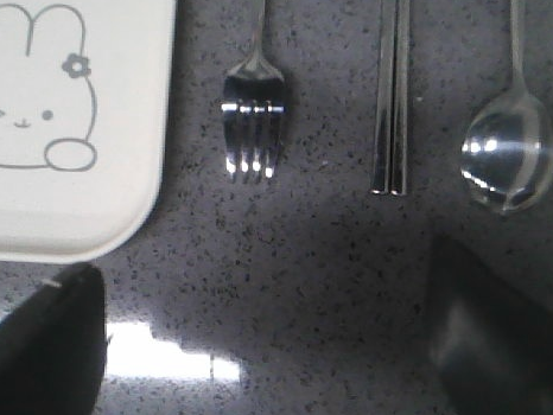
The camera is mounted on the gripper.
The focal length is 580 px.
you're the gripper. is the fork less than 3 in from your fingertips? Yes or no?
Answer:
no
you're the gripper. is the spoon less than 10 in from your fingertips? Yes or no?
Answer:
yes
